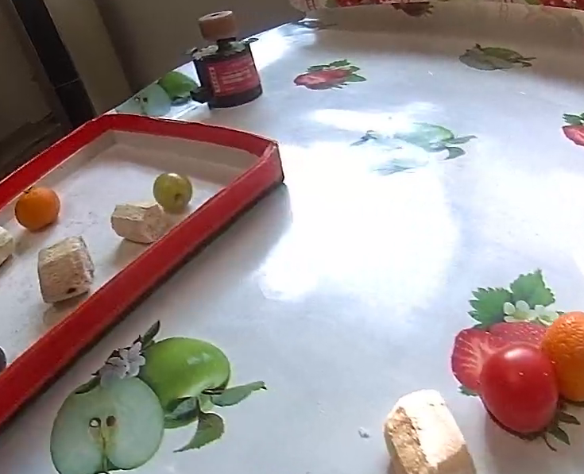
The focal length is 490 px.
Q1. Depth of the spot at x=556, y=256 from the viewer? A rough figure will do.
A1. 243 mm

Q2. At what distance from the camera does the beige chunk at x=427, y=445 appear? A rough figure will do.
A2. 143 mm

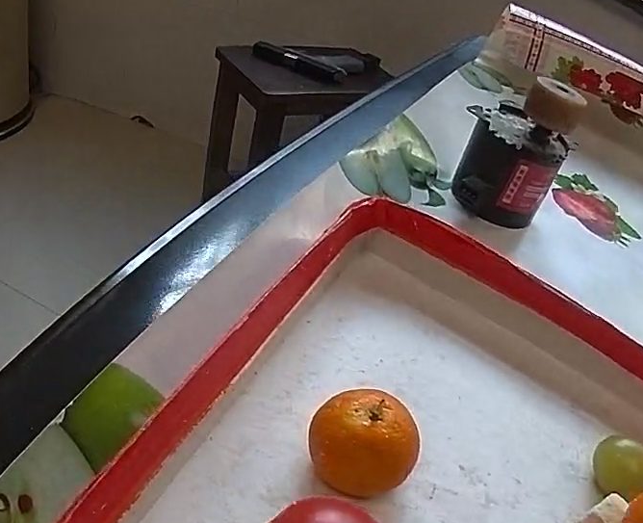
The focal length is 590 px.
Q3. Depth of the spot at x=263, y=141 from the viewer? A rough figure will do.
A3. 1163 mm

Q4. At what distance from the camera does the spot at x=388, y=65 appear? A rough figure will do.
A4. 1452 mm

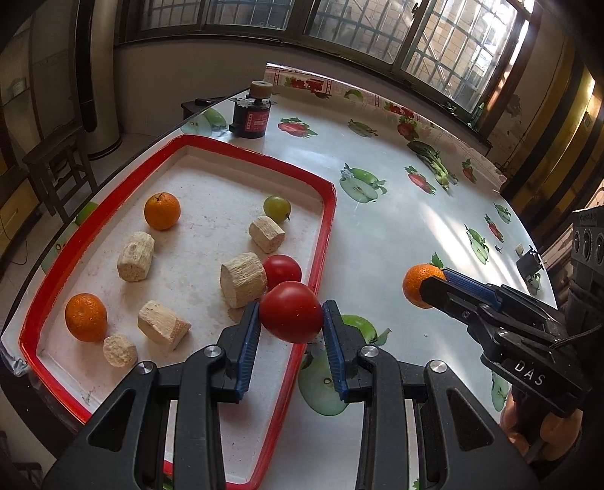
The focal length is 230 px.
Q5. Depth of the held tomato at x=291, y=312 from the viewer? A rough figure will do.
A5. 108 mm

Q6. At what distance from the camera does the spot at x=210, y=354 appear? A rough figure will do.
A6. 75 mm

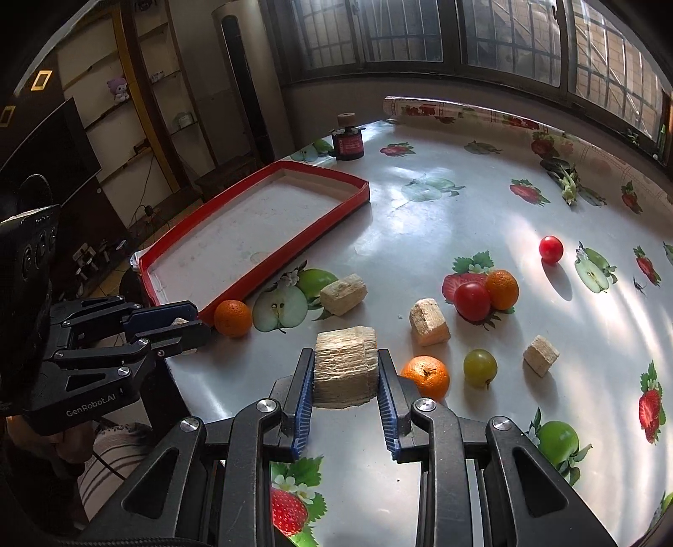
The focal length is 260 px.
Q7. Depth of the red tomato at x=471, y=301 from the viewer? A rough figure will do.
A7. 194 mm

Q8. At what distance from the camera does the spot at x=343, y=489 appear? A rough figure will do.
A8. 137 mm

